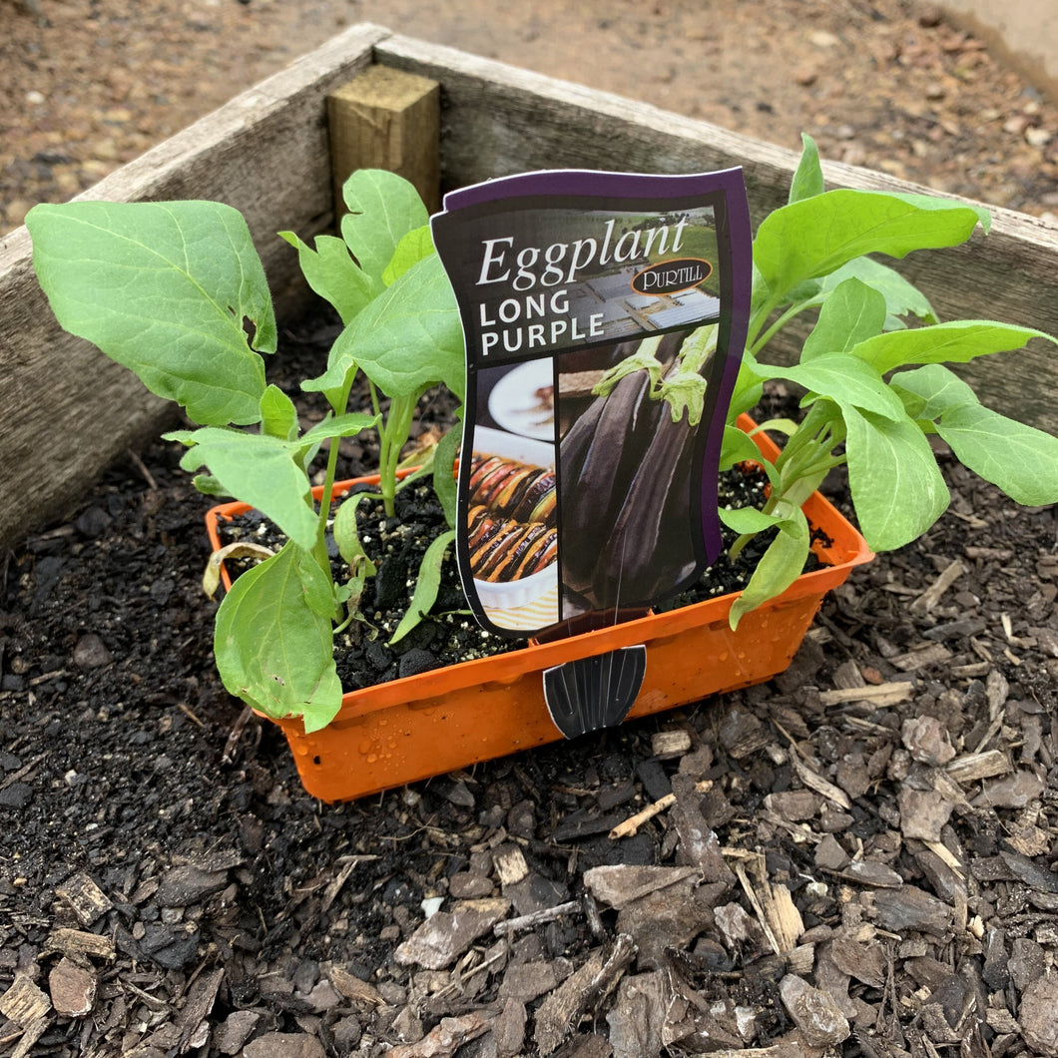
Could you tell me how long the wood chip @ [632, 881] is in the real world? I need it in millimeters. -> 26 millimeters
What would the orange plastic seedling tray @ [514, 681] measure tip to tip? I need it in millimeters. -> 144 millimeters
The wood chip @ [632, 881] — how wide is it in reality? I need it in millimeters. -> 9 millimeters
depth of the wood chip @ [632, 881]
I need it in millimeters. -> 349 millimeters
